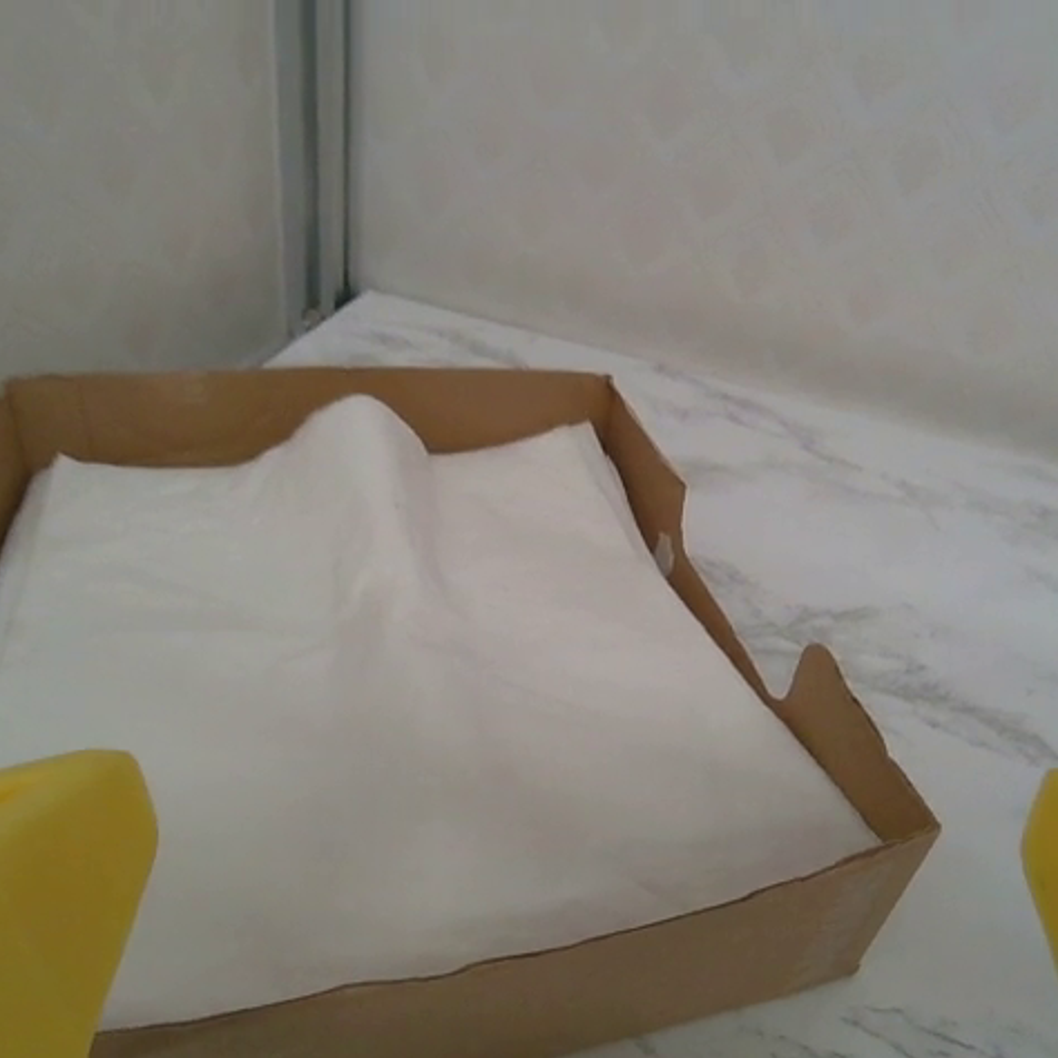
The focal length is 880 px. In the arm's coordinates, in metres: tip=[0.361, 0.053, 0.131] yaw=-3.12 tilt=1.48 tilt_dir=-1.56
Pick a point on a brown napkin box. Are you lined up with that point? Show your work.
Brown napkin box: at (764, 938)
Going straight down, the gripper lands: below the picture
Offset right in the picture ≈ 0.049 m
Offset up in the picture ≈ 0.038 m
Picture right, in the arm's axes = (cos(yaw), sin(yaw)) = (cos(-3.12), sin(-3.12)) = (-1.000, -0.022)
Picture up, in the arm's axes = (-sin(yaw), cos(yaw)) = (0.022, -1.000)
Move = offset right × picture right + offset up × picture up = 0.049 × (-1.000, -0.022) + 0.038 × (0.022, -1.000) = (-0.048, -0.039) m
New position = tip + move = (0.361, 0.053) + (-0.048, -0.039) = (0.313, 0.014) m
Length of the move = √((-0.048)² + (-0.039)²) = 0.062 m
Lined up (within 0.02 m)? 0.062 ≥ 0.02, so no
